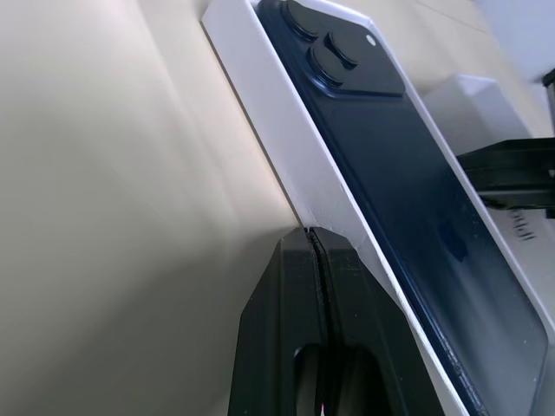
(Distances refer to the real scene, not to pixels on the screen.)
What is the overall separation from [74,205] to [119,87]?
0.122 feet

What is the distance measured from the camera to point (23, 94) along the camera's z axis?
7.9 centimetres

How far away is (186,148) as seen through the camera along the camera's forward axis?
0.10 metres

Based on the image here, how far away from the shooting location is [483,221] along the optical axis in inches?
5.62

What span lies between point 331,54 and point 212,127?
2.08 inches

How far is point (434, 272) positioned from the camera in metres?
0.10

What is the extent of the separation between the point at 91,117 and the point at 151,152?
0.02m

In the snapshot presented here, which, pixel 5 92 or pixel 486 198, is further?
pixel 486 198

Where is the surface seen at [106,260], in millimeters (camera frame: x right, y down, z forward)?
(-37, 11, 74)

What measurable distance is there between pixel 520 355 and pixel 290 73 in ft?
0.39

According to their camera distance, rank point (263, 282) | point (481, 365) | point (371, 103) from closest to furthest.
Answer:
point (263, 282), point (481, 365), point (371, 103)

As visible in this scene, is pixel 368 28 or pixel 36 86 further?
pixel 368 28

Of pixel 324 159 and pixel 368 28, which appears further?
pixel 368 28

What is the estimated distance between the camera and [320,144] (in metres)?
0.10

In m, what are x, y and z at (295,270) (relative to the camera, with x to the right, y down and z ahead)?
(0.004, 0.012, 0.069)

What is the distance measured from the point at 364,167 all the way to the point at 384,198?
1.1 centimetres

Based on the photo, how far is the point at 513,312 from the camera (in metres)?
0.12

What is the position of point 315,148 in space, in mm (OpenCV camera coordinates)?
(11, -18, 99)

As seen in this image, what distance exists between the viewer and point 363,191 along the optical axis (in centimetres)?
9.9

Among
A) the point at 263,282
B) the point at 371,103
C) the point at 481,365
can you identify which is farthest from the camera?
the point at 371,103

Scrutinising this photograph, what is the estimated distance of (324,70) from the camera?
11.2 cm

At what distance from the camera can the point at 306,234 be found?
0.311ft

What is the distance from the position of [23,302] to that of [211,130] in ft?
0.22
